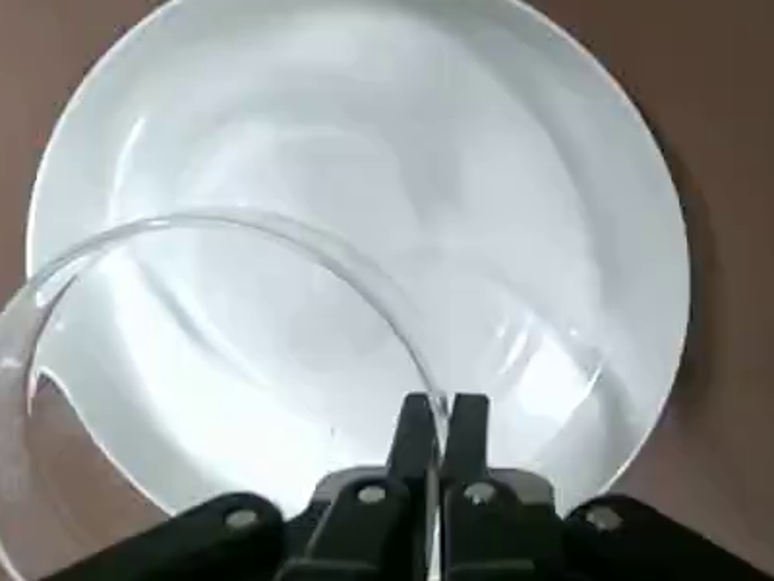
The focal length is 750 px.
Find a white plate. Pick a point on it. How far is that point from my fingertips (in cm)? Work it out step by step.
Where the fingertips would meet: at (449, 434), depth ~ 15.6 cm
White plate: at (384, 101), depth ~ 21.0 cm
Ahead = object depth - fingertip depth = 21.0 - 15.6 = 5.4 cm
Right of the fingertips ~ -2.1 cm
Down from the fingertips ~ -7.6 cm
Straight-line distance = sqrt(ahead**2 + right**2 + down**2) = sqrt(5.4**2 + (-2.1)**2 + (-7.6)**2) = 9.6 cm
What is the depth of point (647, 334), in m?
0.22
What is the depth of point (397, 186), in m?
0.22
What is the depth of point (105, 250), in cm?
20.7
